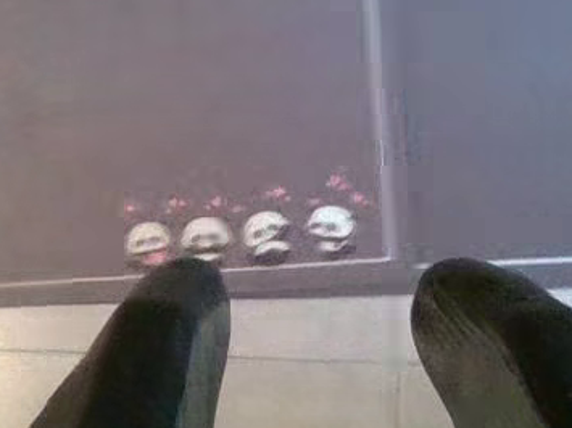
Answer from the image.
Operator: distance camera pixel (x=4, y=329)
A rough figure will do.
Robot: 71 centimeters.
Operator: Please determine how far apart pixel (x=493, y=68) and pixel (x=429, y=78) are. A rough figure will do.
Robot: 6 centimeters.
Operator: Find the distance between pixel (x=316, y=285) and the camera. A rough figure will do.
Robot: 63 centimeters.
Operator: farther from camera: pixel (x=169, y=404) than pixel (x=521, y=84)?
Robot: Nope.
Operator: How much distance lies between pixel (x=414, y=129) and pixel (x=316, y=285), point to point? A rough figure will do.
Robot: 17 centimeters.
